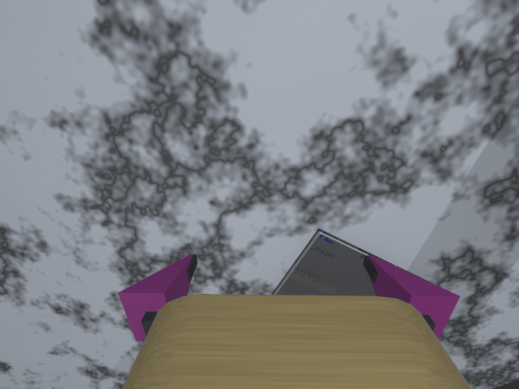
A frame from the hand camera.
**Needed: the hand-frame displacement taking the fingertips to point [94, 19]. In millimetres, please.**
left by 123, then up by 143, then forward by 64

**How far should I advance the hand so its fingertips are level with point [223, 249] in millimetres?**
54

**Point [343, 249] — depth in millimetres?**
203

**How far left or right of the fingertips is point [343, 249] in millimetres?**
right by 59

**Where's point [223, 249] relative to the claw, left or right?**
left

